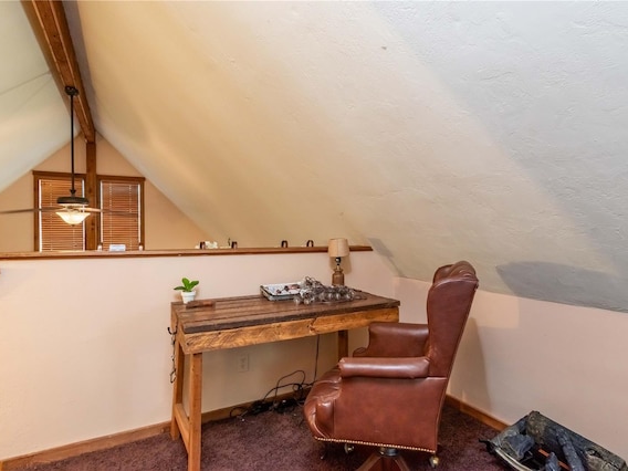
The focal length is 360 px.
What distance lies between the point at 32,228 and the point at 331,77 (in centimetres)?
581

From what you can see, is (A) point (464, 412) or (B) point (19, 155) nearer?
(A) point (464, 412)

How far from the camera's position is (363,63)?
1459 millimetres

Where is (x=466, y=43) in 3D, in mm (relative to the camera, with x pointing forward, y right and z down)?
(1138, 492, -620)

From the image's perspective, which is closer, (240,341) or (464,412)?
(240,341)

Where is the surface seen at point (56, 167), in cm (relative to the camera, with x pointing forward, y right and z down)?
(558, -389, -103)

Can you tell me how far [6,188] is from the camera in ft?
17.3

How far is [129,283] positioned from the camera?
214 cm

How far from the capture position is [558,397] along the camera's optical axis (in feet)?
6.41

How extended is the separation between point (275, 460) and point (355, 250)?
153cm

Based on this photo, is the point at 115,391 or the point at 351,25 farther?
the point at 115,391

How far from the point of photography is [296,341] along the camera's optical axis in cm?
269

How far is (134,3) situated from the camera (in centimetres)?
207

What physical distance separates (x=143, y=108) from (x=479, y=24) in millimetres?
3335

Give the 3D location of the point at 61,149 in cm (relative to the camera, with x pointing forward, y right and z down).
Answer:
(560, -384, -131)

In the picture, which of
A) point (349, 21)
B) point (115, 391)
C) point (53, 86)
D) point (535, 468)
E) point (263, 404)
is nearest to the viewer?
point (349, 21)

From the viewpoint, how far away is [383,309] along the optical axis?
2241 mm

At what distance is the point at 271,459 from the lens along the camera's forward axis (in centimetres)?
198

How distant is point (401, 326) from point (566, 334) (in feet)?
2.93

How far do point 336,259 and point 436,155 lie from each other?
4.21 ft

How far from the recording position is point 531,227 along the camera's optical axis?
1.63 metres

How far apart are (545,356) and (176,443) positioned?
2198 millimetres

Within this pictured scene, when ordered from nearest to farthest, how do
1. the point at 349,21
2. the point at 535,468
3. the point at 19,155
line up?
1. the point at 349,21
2. the point at 535,468
3. the point at 19,155
